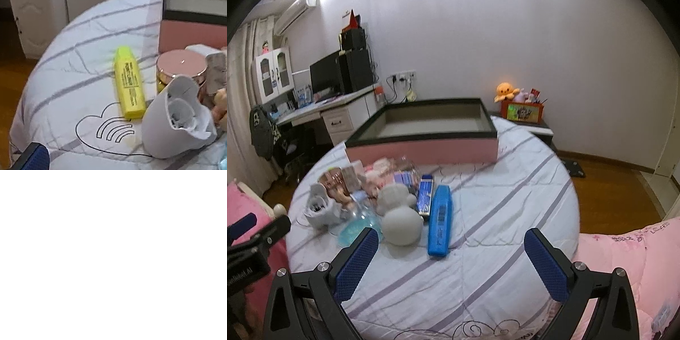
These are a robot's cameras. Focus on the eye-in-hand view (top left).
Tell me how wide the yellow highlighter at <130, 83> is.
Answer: Looks like 2.8 cm.
